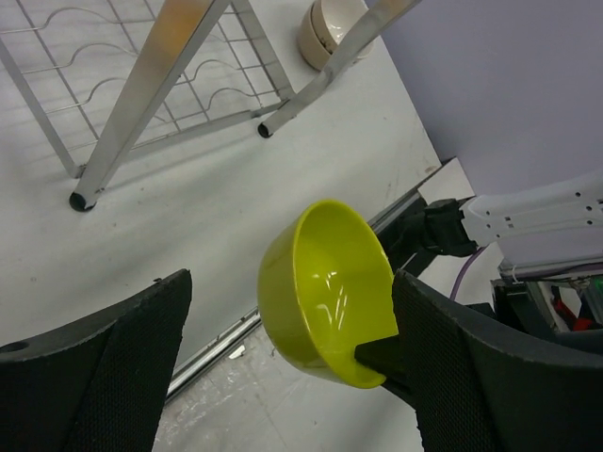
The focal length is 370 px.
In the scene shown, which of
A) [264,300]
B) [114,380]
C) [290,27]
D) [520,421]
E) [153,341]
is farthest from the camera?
[290,27]

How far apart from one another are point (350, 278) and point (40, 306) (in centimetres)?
28.2

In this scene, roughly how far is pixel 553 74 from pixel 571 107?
0.069m

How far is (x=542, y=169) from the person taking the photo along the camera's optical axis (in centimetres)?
74.3

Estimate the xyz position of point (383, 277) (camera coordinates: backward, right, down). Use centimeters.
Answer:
(-26.7, 5.5, 3.5)

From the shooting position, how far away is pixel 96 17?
369 mm

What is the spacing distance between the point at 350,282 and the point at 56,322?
0.898 ft

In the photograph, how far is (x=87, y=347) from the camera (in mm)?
77

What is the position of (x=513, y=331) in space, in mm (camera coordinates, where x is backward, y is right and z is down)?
(-83, 47, 24)

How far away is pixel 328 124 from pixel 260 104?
0.168m

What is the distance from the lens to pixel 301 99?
448mm

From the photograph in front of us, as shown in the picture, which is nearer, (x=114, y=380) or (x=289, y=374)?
(x=114, y=380)

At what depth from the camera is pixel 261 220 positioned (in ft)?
1.623

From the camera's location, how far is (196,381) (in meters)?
0.392

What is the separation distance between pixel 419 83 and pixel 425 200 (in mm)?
282

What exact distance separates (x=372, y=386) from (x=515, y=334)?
0.146 m

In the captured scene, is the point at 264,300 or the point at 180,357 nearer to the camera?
the point at 264,300

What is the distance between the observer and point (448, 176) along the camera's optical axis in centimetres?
80.0

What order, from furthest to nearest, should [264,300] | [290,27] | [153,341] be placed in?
[290,27] > [264,300] > [153,341]

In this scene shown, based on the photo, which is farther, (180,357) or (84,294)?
(180,357)

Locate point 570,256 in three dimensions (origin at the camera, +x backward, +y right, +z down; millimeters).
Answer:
(-784, 567, 60)

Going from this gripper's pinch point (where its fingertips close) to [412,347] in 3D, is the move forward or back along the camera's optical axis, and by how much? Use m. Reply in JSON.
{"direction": "back", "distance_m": 0.028}

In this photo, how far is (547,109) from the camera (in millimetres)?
690

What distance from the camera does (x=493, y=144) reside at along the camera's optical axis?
30.62 inches

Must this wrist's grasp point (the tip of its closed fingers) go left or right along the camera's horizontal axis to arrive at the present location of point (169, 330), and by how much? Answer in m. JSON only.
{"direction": "left", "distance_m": 0.039}

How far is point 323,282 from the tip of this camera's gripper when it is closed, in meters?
0.134

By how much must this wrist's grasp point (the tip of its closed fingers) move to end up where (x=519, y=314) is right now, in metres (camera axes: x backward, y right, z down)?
(-0.039, 0.117, 0.020)
